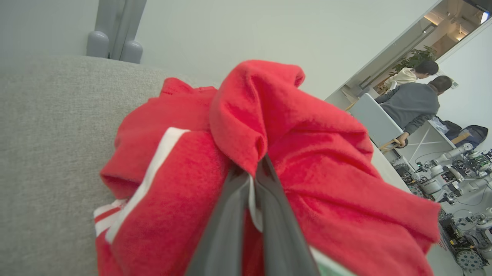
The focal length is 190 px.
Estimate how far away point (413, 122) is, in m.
2.108
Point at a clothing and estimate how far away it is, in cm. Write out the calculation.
Location: (409, 102)
Edge pixels: (397, 87), (427, 120)
Size in the image = √((427 − 397)² + (120 − 87)²) = 45 px
True size ≈ 49.3 cm
Depth = focal length × true size ÷ size in the image = 190 × 49.3 ÷ 45 = 208.2 cm
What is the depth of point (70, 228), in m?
0.116
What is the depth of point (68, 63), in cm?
20.3
